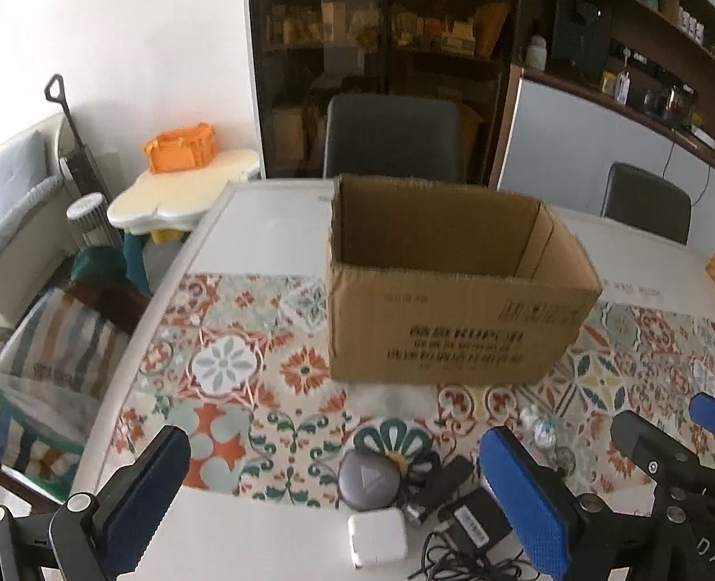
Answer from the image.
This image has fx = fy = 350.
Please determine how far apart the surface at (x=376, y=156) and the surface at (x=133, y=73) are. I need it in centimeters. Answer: 131.3 cm.
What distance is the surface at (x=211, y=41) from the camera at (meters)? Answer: 1.143 m.
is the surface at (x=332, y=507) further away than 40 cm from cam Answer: No.
